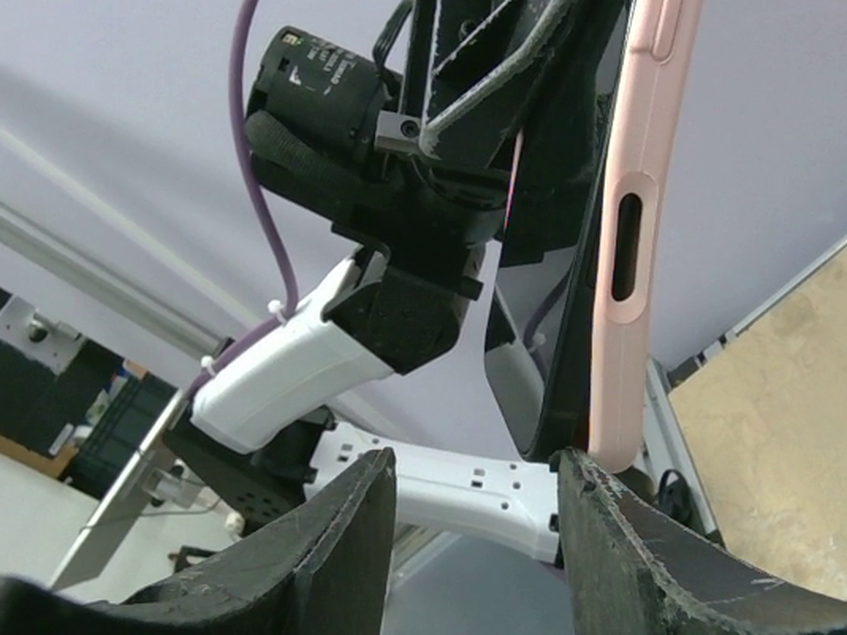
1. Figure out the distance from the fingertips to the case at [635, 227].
approx. 6.6 cm
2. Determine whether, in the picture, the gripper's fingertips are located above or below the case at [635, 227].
below
